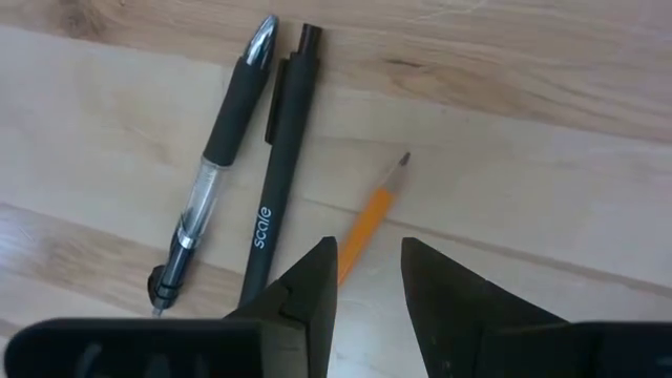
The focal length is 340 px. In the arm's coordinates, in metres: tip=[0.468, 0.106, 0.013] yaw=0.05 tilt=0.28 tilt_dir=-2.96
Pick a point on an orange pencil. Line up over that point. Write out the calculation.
Orange pencil: at (371, 221)
Going straight down, the gripper lands at: (378, 224)
Gap right in the image ≈ -0.003 m
Gap up in the image ≈ 0.001 m
Image right, in the arm's axes = (cos(yaw), sin(yaw)) = (cos(0.05), sin(0.05)) = (0.999, 0.050)
Image up, in the arm's axes = (-sin(yaw), cos(yaw)) = (-0.050, 0.999)
Move = gap right × image right + gap up × image up = -0.003 × (0.999, 0.050) + 0.001 × (-0.050, 0.999) = (-0.003, 0.001) m
New position = tip + move = (0.468, 0.106) + (-0.003, 0.001) = (0.465, 0.107) m
Distance to move = √((-0.003)² + 0.001²) = 0.003 m
Lined up before the move (within 0.02 m)? 0.003 < 0.02, so yes
